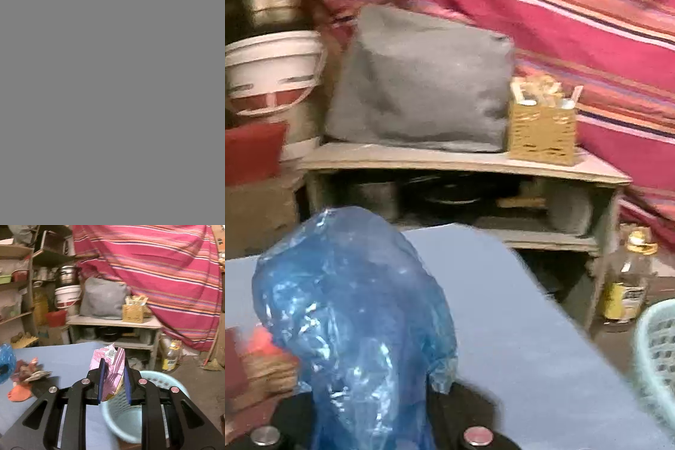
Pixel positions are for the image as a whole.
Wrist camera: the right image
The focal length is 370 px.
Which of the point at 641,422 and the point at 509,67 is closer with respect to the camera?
the point at 641,422

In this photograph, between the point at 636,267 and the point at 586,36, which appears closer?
the point at 586,36

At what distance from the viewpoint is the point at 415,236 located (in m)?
0.567

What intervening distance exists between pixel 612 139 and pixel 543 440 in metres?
1.094

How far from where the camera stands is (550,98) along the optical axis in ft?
2.698

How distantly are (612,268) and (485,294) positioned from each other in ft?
2.895

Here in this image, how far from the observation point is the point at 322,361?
0.084m

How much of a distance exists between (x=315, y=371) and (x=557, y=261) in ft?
3.749

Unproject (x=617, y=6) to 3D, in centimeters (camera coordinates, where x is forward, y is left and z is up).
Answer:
(98.4, -59.9, 73.3)

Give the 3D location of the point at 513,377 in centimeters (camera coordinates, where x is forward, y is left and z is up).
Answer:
(31.1, -6.3, -13.4)

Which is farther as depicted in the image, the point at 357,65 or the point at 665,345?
the point at 357,65

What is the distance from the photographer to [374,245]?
0.129 meters

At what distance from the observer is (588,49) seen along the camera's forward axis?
3.349 feet

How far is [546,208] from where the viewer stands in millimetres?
992

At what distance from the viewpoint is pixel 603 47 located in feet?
3.353

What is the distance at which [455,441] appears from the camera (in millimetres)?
71

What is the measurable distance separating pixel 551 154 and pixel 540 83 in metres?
0.292
